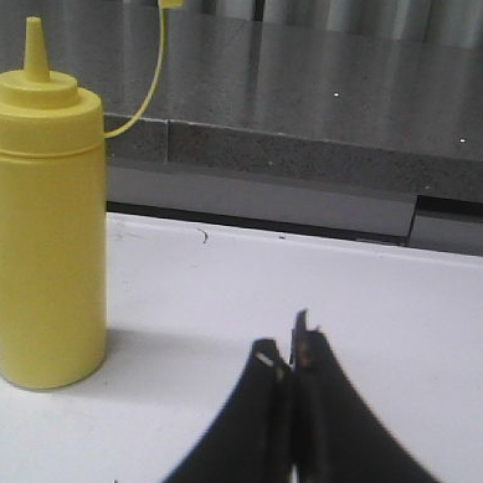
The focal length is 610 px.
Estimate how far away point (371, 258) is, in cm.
54.7
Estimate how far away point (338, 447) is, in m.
0.076
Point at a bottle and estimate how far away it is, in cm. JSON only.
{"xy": [39, 124], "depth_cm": 28.4}
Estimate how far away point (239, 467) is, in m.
0.072
